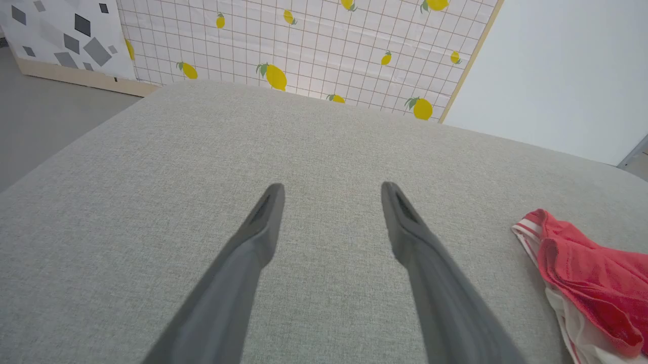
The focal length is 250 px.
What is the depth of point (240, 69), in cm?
92.4
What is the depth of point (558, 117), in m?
1.125
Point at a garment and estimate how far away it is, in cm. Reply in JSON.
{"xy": [595, 277], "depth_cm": 20.9}
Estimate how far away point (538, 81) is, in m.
1.035
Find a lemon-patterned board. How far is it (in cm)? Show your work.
Pixel: (320, 49)
Endpoints: (132, 60), (471, 60)
Size in the image = 471 − 132 = 339 px
Actual size ≈ 125.8 cm
Depth = focal length × actual size ÷ size in the image = 250 × 125.8 ÷ 339 = 92.8 cm
